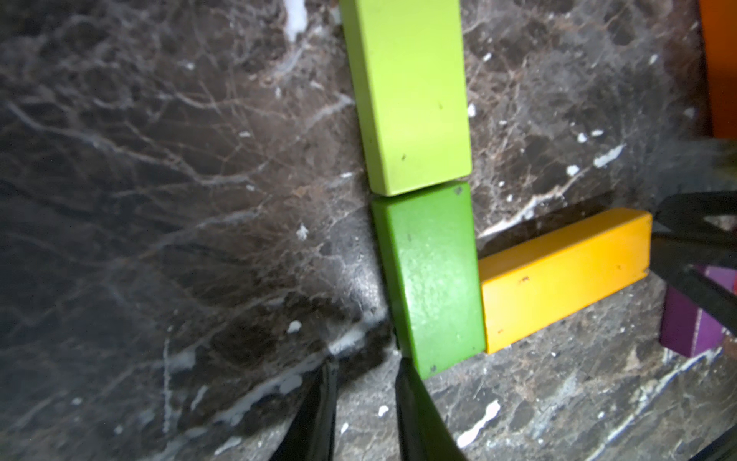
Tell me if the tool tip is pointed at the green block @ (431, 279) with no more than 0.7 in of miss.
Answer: nope
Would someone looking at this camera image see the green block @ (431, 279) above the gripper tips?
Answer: Yep.
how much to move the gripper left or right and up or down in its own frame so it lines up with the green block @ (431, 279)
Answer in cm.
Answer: The in-plane displacement from the gripper axis to the green block @ (431, 279) amounts to 2.3 cm right and 3.5 cm up.
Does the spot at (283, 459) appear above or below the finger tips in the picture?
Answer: The spot at (283, 459) appears below the finger tips in the picture.
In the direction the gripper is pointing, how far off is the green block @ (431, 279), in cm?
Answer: The gripper's remaining advance to be level with the green block @ (431, 279) is 0.6 cm.
